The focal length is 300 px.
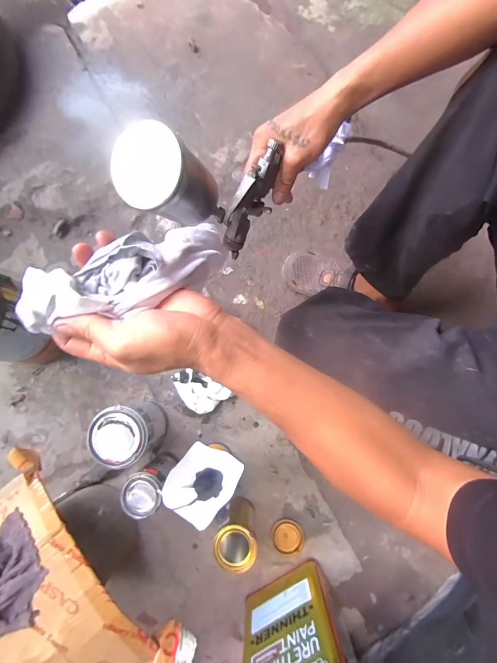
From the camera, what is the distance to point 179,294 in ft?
0.88

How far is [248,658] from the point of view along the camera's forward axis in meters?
0.47

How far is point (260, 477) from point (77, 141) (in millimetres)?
919

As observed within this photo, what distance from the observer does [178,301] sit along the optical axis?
0.26m

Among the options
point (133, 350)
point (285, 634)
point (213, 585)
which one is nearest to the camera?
point (133, 350)

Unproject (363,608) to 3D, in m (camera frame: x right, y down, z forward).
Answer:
(0.226, 0.545, 0.592)

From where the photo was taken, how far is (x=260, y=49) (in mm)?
794

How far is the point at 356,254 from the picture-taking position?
1.835 feet

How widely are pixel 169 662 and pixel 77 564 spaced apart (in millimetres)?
186

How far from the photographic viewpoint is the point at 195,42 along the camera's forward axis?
0.79 meters

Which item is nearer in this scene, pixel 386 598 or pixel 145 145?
pixel 145 145

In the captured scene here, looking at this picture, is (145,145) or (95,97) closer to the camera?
(145,145)

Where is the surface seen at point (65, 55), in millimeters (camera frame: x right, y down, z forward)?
(-491, -739, 805)

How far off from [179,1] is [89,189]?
60.4 centimetres

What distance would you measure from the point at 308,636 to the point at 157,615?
0.32m

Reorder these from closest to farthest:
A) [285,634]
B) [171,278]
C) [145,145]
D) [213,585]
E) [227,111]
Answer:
1. [171,278]
2. [145,145]
3. [285,634]
4. [213,585]
5. [227,111]

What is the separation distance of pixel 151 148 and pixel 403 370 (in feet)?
1.27

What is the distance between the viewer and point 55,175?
712mm

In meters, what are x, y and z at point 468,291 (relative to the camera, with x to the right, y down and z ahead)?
(0.515, -0.094, 0.703)

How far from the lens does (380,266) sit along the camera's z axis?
21.15 inches

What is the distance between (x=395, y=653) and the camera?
0.50 meters

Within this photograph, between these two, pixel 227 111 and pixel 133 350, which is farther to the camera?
pixel 227 111

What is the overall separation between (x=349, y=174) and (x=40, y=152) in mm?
774
